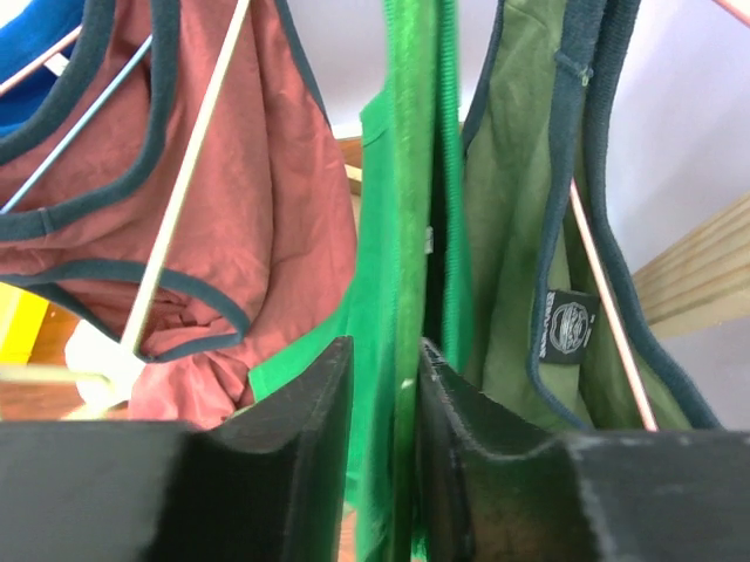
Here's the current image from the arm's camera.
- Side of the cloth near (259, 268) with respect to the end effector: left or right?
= left
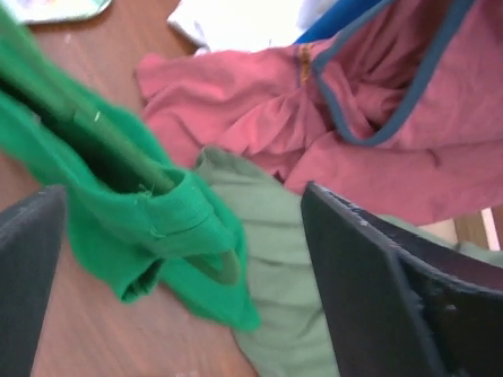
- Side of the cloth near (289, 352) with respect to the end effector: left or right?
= right
